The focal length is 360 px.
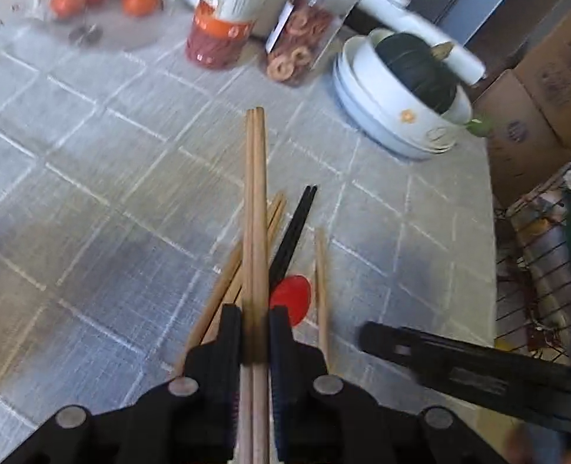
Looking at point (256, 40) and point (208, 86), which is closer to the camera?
point (208, 86)

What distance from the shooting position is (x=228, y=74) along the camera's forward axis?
332 millimetres

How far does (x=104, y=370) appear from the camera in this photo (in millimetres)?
175

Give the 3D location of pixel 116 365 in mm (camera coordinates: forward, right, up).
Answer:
(179, -94, -77)

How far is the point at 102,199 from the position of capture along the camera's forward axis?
220 millimetres

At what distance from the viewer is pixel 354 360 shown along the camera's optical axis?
24.9 centimetres

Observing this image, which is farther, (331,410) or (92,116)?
(92,116)

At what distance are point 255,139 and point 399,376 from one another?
8.35 inches

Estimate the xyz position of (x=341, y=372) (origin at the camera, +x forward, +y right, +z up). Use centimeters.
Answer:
(24.0, 4.0, -9.9)

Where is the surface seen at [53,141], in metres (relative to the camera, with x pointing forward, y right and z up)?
(0.220, -0.169, 0.067)

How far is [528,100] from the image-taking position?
82.8 centimetres

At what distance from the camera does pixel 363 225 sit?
314 millimetres

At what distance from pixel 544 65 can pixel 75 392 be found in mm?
1183

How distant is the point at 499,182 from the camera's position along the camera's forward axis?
99.6cm

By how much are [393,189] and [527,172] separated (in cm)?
84.4

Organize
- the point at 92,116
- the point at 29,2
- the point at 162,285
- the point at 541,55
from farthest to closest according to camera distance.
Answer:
1. the point at 541,55
2. the point at 29,2
3. the point at 92,116
4. the point at 162,285

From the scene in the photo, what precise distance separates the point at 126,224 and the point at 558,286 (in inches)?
21.84

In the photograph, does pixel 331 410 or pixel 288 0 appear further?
pixel 288 0

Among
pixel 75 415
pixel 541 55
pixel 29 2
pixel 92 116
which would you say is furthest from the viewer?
pixel 541 55

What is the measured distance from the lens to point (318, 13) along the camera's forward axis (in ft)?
0.982

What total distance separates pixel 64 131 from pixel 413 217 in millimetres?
325

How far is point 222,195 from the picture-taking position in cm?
26.4

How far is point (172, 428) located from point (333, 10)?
0.349m
